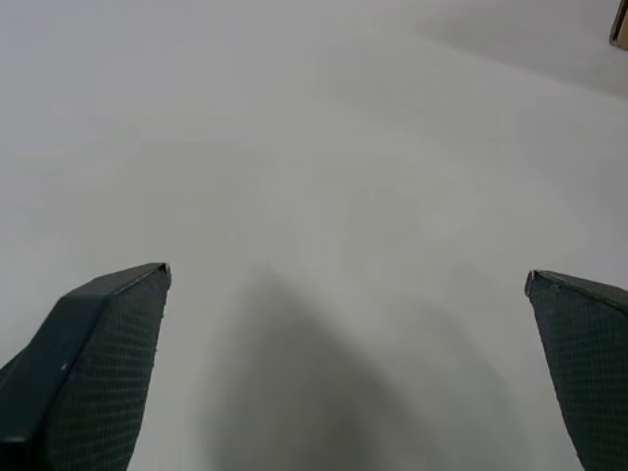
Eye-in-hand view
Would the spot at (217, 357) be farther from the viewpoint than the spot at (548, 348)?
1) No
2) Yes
2) Yes
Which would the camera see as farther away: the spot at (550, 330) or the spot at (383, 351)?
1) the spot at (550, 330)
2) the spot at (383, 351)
2) the spot at (383, 351)
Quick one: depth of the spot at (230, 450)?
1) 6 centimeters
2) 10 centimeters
2) 10 centimeters
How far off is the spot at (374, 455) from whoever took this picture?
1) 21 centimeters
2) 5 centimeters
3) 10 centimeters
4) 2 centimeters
3) 10 centimeters
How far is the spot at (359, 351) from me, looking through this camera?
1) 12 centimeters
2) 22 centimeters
1) 12 centimeters
